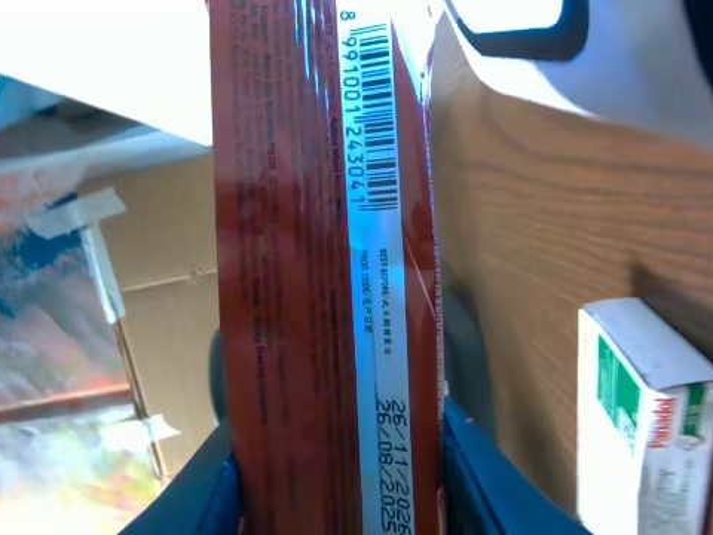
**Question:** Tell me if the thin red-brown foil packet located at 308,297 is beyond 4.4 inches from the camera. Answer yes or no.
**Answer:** no

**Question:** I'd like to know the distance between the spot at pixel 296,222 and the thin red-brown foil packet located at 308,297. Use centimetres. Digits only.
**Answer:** 1.2

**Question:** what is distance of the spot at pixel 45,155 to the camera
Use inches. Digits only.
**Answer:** 33.9

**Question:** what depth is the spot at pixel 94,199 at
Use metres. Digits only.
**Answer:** 0.867

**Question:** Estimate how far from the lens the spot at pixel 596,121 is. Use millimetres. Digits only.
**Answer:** 199

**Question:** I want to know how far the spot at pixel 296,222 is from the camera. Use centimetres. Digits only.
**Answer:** 7.4

